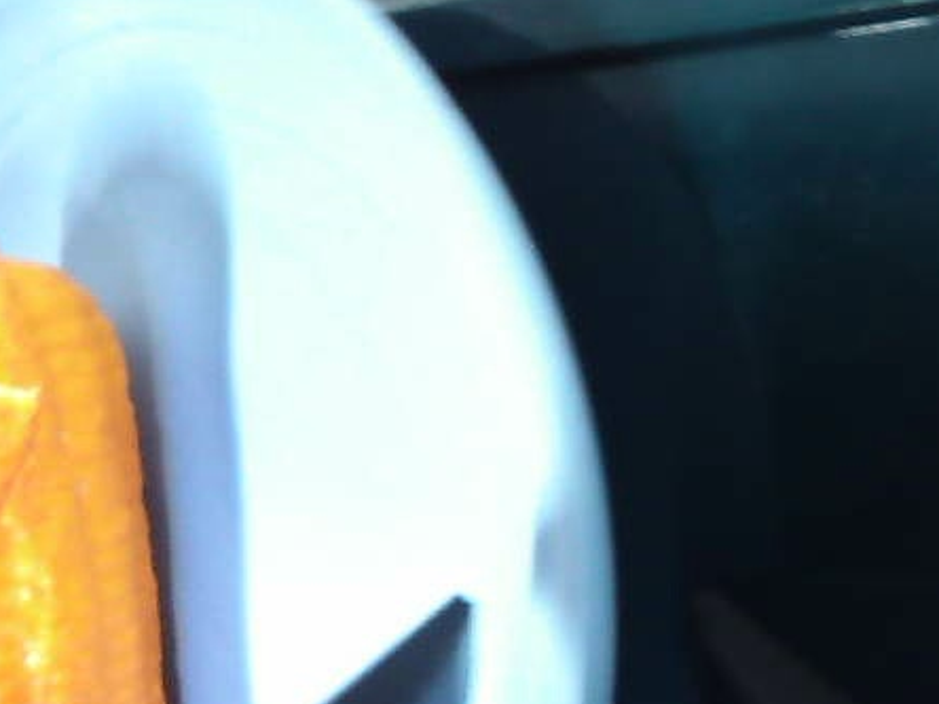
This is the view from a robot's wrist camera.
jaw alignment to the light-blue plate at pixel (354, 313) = 0.037 m to the left and 0.030 m up.
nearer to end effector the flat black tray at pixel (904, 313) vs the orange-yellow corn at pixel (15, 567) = The flat black tray.
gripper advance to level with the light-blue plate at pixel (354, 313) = 0.040 m.
